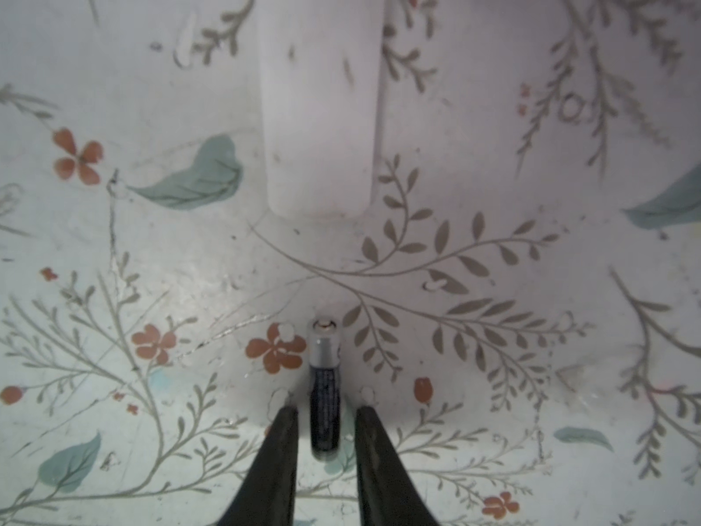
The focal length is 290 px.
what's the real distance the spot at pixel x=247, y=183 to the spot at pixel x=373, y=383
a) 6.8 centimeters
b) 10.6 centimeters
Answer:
a)
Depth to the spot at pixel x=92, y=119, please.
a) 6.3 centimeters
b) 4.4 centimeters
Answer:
a)
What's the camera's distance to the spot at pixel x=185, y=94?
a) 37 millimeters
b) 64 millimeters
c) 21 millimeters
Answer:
b)
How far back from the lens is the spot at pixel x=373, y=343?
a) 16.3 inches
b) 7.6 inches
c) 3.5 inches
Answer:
c)
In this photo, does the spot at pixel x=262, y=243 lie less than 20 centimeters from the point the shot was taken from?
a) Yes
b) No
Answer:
a)
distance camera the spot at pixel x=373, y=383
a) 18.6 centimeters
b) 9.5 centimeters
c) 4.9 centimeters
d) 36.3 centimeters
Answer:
b)
